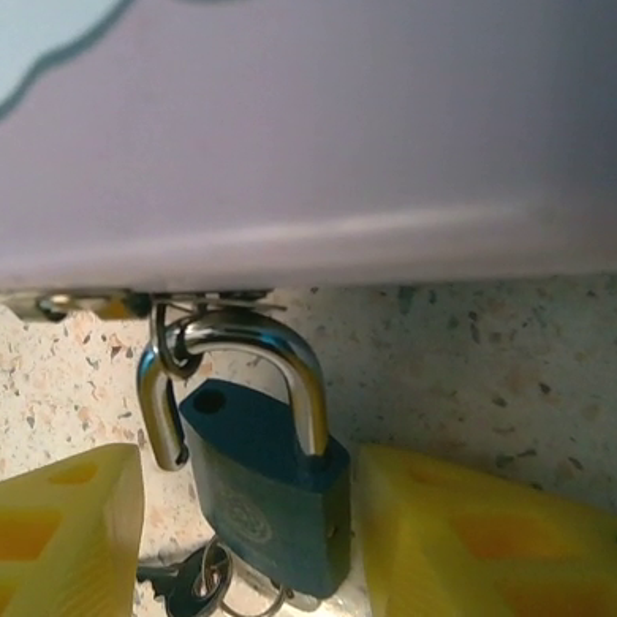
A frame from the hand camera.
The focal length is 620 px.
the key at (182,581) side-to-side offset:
Left: 1.1 cm.
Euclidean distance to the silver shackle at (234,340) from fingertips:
2.8 cm.
